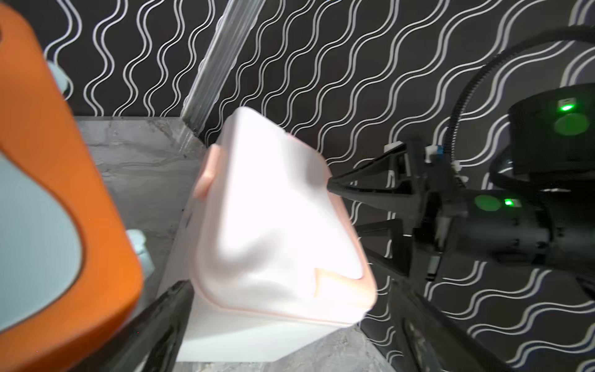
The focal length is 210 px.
point <55, 122> to point <236, 125> straight line (mm) = 131
point <195, 49> to point <140, 222> straight line (mm) = 298
point <242, 205> to point <325, 69> straight line (mm) = 286
point <140, 222> depth from viewpoint (mm) = 245
